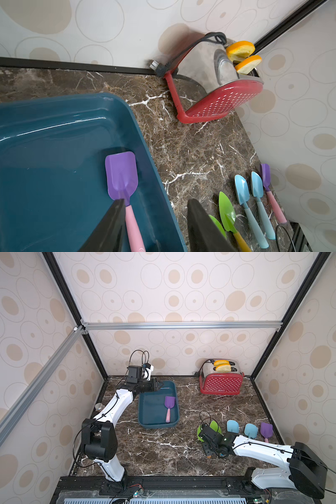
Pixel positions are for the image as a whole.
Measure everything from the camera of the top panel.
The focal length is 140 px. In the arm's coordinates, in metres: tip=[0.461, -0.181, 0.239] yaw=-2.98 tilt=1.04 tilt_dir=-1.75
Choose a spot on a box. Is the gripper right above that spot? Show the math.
Box: at (21, 141)
Where the gripper would land: (98, 205)
Offset right in the picture ~ -0.141 m
Offset up in the picture ~ 0.091 m
Picture right, in the arm's axes = (cos(yaw), sin(yaw)) = (cos(-2.98), sin(-2.98)) = (-0.987, -0.161)
Picture up, in the arm's axes = (-sin(yaw), cos(yaw)) = (0.161, -0.987)
Move = offset right * picture right + offset up * picture up = -0.141 * (-0.987, -0.161) + 0.091 * (0.161, -0.987) = (0.154, -0.067) m
Target = tip + move = (0.461, -0.181) + (0.154, -0.067) = (0.615, -0.248) m
Distance to move = sqrt(0.154**2 + (-0.067)**2) = 0.168 m
Lined up (within 0.02 m)? 0.168 >= 0.02, so no
